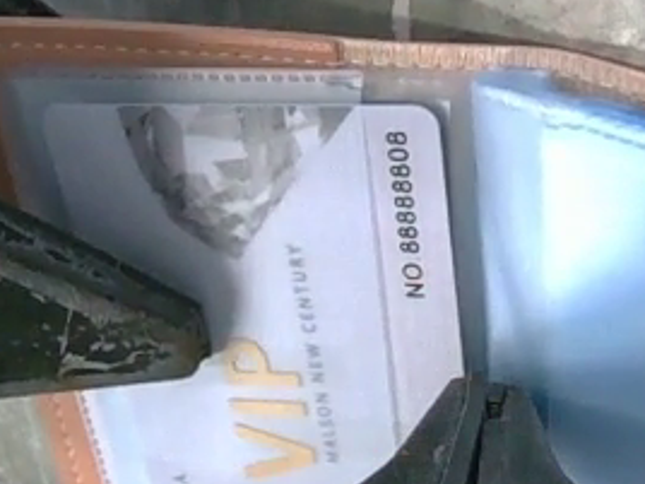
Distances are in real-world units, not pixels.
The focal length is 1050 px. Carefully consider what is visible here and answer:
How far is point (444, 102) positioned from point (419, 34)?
0.01 metres

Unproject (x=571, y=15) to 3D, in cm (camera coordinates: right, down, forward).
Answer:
(3.0, -2.7, 12.3)

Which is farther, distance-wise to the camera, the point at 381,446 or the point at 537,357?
the point at 381,446

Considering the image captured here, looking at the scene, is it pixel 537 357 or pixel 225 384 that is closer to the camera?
pixel 537 357

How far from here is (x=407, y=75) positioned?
13.1 cm

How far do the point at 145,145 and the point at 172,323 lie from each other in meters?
0.02

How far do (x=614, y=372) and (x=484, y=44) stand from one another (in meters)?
0.04

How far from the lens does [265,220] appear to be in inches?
5.72

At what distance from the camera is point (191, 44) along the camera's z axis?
13.9 cm

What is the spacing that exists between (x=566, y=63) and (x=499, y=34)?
0.01 metres

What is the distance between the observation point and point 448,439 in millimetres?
114

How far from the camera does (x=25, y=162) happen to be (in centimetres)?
15.5

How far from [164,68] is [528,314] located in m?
0.06

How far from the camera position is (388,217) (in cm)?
13.9

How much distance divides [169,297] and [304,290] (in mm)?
18

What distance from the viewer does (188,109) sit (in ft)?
0.47

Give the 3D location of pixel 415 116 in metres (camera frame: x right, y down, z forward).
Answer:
(0.012, -0.016, 0.131)

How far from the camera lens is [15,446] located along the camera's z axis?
0.32m

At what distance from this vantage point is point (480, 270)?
0.456ft

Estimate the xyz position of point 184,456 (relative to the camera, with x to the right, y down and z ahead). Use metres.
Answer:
(-0.021, 0.034, 0.173)
